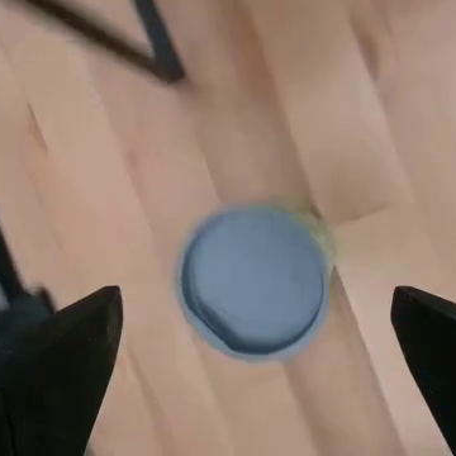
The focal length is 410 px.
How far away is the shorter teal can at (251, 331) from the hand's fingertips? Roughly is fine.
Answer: 0.07 meters
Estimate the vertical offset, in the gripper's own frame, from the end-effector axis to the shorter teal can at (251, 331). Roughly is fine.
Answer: 0.05 meters down
